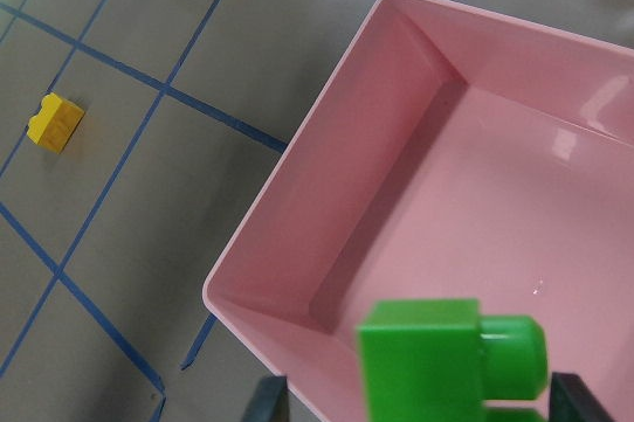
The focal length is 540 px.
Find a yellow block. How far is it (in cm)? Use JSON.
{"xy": [55, 122], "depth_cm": 67.2}
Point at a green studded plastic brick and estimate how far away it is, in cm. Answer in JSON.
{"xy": [438, 358], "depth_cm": 14.9}
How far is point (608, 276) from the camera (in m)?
0.333
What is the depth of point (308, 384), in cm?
30.9
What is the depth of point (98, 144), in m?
0.653
